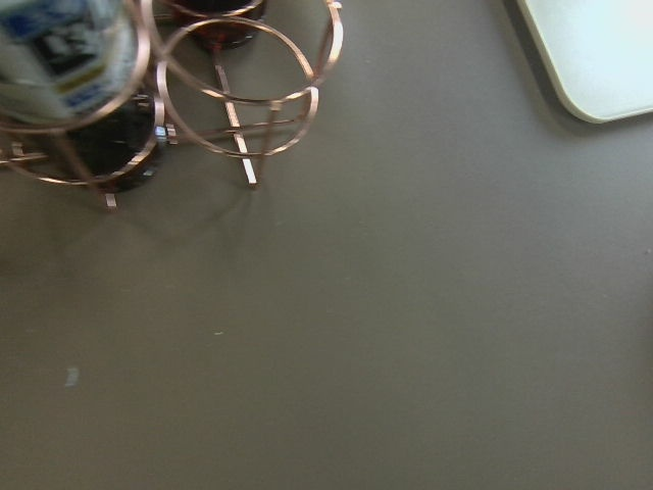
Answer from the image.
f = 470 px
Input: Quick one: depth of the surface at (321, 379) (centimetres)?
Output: Looks like 30.4 centimetres.
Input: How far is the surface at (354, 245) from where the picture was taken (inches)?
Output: Close to 13.0 inches.
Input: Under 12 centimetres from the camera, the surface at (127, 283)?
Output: no
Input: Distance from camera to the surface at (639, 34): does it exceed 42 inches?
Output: no
